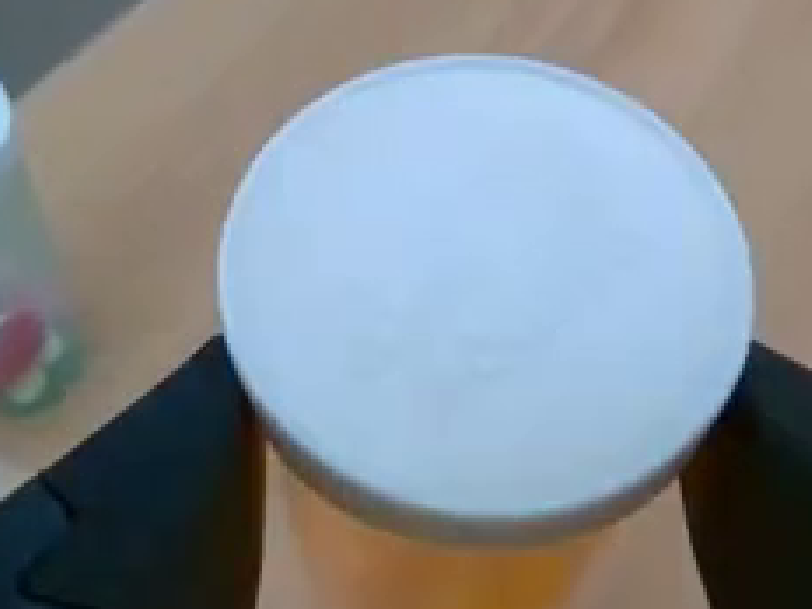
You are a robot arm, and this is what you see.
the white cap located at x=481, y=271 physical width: 4.3 centimeters
